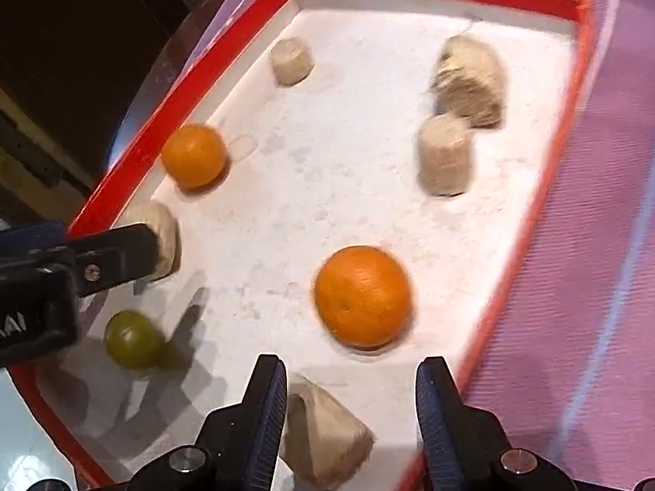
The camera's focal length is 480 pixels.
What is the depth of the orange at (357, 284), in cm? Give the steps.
Real size ≈ 3.5 cm
Edges: (340, 250), (387, 344)
Apparent size = √((387 - 340)² + (344 - 250)²) = 105 px
Depth = focal length · real size / apparent size = 480 · 3.5 / 105 = 16.0 cm
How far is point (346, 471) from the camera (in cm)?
14.3
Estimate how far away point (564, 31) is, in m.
0.22
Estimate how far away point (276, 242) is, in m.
0.21
